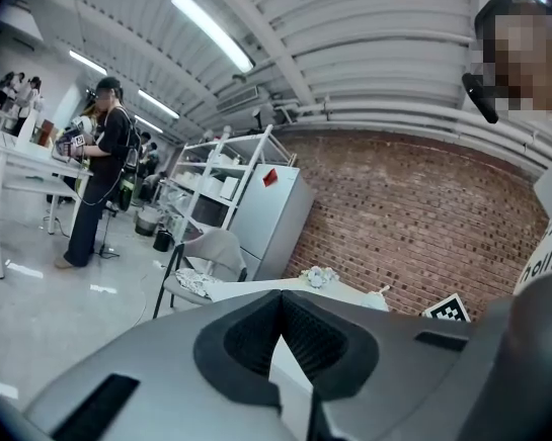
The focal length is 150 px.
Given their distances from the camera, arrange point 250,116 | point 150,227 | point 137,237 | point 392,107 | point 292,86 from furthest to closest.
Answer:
point 250,116 > point 150,227 > point 137,237 > point 292,86 > point 392,107

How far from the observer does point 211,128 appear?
12.744 ft

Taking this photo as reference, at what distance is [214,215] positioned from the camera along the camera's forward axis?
211.1 centimetres

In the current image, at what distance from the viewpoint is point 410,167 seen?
1.253 metres

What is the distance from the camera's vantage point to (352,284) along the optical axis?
1332 millimetres

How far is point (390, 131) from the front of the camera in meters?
1.434

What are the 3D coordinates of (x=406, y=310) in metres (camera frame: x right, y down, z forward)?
(1.155, 0.811, 1.005)

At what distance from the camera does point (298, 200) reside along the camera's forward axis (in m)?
1.422

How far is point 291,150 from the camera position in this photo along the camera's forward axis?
219.3 centimetres

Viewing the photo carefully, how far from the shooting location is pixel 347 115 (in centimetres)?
150.0

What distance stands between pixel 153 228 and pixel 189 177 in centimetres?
105.2

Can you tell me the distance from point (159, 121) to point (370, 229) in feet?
20.482

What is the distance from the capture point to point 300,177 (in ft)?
4.317

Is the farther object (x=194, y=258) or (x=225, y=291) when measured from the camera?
(x=194, y=258)

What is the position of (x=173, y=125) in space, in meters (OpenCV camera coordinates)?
(-3.445, -3.148, 4.068)

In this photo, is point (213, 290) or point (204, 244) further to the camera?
point (204, 244)

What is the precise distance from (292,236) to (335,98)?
6.504 ft

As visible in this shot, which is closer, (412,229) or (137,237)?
(412,229)

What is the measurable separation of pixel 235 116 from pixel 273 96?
87.9 cm

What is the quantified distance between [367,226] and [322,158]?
3.398 feet

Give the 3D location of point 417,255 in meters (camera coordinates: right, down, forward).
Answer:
(1.281, 0.329, 1.077)

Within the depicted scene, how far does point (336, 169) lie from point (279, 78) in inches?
62.01

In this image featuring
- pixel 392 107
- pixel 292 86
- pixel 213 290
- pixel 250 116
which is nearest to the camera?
pixel 213 290
